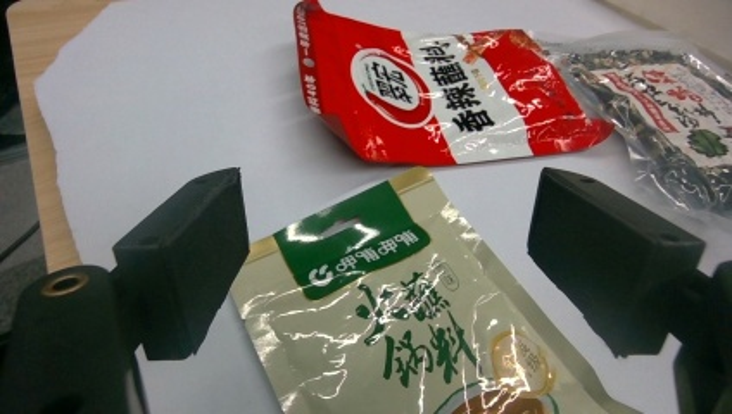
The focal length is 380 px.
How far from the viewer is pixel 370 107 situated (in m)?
0.257

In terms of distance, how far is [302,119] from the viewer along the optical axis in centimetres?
26.6

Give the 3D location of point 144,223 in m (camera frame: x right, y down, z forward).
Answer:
(-0.045, 0.003, 0.075)

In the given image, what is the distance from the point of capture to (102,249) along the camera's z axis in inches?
7.55

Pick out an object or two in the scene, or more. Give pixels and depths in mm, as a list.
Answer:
- white sheet [173,104]: 264 mm

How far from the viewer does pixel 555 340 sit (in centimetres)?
18.1

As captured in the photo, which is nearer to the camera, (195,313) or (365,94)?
(195,313)

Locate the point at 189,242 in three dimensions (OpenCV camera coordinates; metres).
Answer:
(-0.035, 0.007, 0.074)

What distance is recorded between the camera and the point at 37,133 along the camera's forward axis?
0.804 ft

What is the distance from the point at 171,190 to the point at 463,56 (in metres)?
0.248

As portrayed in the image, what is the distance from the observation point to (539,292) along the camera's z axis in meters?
0.200

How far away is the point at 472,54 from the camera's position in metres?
0.314

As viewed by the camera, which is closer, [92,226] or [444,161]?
[92,226]

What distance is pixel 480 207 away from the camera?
231 mm

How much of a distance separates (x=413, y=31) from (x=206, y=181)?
12.69 inches

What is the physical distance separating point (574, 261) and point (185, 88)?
11.02 inches

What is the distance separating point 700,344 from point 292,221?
0.588ft

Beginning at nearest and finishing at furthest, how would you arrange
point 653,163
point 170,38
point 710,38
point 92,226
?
point 92,226 < point 653,163 < point 170,38 < point 710,38
